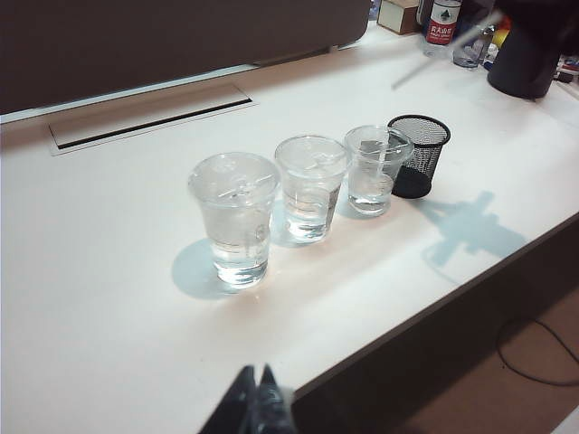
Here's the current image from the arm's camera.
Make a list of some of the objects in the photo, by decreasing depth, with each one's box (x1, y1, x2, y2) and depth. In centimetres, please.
plastic water bottle: [423, 0, 461, 57], 104.1 cm
black mesh pen holder: [388, 115, 451, 199], 63.6 cm
clear plastic cup: [345, 125, 414, 216], 54.8 cm
clear plastic cup: [275, 136, 350, 243], 49.2 cm
clear plastic cup: [189, 153, 280, 288], 40.8 cm

